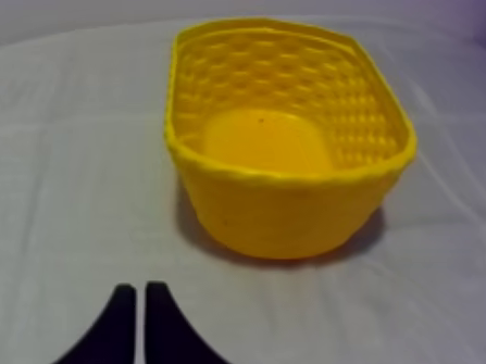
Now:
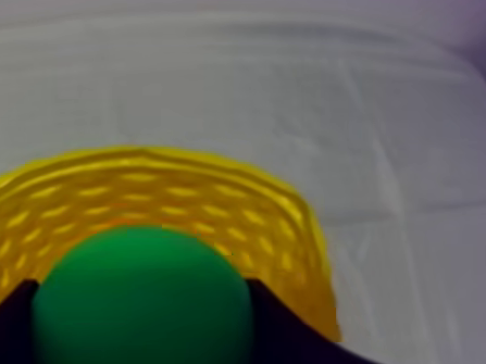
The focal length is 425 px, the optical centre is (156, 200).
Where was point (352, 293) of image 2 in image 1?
hidden
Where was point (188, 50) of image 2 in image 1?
hidden
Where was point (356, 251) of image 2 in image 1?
hidden
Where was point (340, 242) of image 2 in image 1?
hidden
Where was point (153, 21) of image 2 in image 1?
hidden
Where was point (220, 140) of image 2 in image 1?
hidden
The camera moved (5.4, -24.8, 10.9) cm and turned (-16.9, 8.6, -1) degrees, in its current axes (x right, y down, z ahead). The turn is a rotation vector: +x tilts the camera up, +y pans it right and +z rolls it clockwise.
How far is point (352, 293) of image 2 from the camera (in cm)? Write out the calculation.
In image 1: hidden, so can't triangulate
Depth by eye ≈ 28.7 cm
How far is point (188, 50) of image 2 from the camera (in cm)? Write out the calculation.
In image 1: hidden, so can't triangulate
Depth by eye ≈ 37.4 cm
